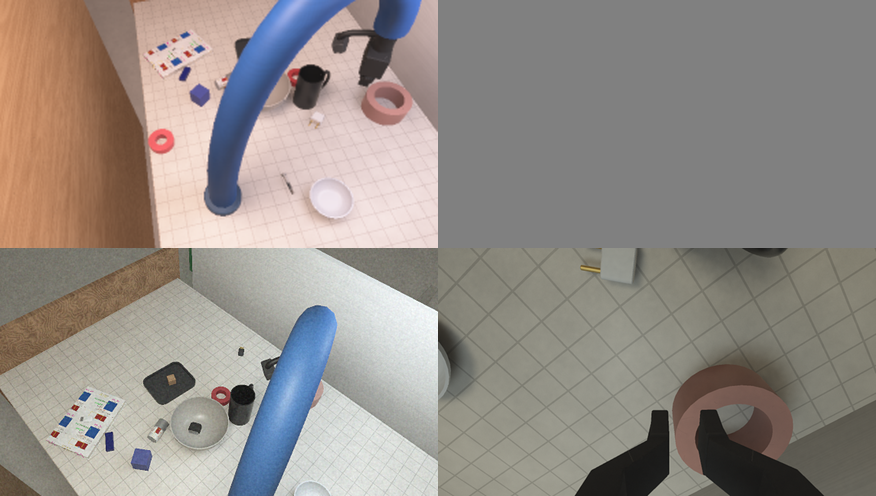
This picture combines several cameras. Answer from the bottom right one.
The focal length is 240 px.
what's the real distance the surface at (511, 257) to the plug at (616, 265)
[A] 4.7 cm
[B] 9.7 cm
[B]
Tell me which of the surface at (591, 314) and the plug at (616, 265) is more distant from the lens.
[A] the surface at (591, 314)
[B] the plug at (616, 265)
[A]
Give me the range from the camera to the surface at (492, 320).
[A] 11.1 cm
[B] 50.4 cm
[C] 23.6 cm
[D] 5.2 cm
[C]
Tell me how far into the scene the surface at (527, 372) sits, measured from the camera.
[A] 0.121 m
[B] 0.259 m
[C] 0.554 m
[B]
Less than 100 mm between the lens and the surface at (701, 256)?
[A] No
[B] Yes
[A]
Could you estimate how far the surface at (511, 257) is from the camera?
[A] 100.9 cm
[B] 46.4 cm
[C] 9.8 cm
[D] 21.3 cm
[D]
